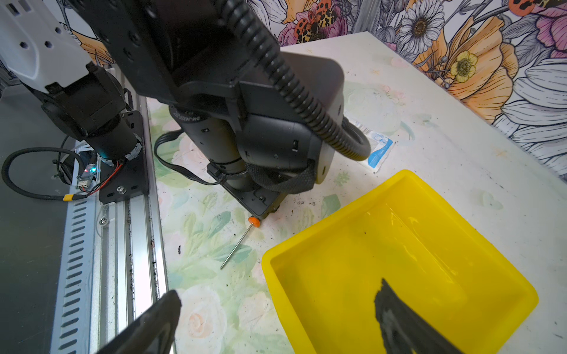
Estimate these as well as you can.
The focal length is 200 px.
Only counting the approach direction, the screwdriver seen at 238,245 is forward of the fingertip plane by 16.4 cm.
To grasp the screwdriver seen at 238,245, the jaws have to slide left.
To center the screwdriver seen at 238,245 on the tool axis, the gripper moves 5.6 cm left and 11.9 cm down.
